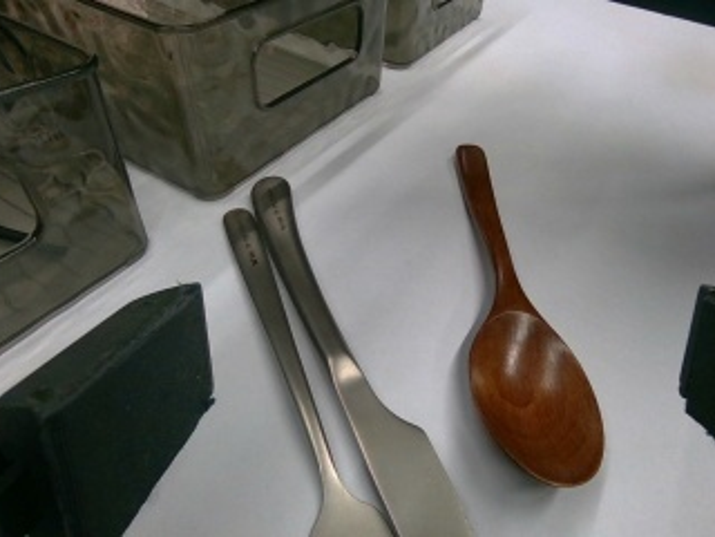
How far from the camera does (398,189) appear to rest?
0.798ft

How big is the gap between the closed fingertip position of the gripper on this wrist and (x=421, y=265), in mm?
97

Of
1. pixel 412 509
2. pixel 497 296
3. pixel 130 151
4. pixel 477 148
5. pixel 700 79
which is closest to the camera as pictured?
pixel 412 509

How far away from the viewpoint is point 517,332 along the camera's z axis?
0.168 metres

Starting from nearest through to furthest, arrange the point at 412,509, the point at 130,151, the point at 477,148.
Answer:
the point at 412,509
the point at 130,151
the point at 477,148

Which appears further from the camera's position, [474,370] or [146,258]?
[146,258]

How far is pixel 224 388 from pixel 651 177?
0.253 m

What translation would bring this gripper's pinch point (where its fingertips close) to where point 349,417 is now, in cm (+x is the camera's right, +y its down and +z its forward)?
(-2.2, 4.0, 4.5)

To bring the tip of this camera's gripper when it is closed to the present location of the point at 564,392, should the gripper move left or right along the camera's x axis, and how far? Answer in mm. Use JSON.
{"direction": "right", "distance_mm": 47}

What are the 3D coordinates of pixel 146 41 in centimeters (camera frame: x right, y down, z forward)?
(-7.5, -8.2, 18.1)

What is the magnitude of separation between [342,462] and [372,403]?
0.067 ft

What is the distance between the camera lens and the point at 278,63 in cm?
32.2

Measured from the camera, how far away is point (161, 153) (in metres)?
0.222

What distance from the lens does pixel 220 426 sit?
0.508 ft

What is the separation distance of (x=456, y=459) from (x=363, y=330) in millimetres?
57

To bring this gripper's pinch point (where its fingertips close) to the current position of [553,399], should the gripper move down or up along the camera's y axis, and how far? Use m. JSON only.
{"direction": "down", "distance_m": 0.035}

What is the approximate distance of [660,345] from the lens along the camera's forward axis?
0.184m

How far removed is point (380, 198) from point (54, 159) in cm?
13.2

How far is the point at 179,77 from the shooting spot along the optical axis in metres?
0.186

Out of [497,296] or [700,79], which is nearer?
[497,296]

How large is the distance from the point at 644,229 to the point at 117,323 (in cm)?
24.4

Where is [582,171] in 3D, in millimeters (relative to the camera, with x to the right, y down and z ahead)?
(128, -55, 265)

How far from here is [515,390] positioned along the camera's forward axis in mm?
153

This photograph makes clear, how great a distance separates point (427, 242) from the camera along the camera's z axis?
21.8 cm

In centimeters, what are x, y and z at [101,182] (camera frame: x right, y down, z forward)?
(-8.7, -2.9, 17.3)

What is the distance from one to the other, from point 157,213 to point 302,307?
0.281 ft

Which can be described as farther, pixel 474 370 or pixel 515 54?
pixel 515 54
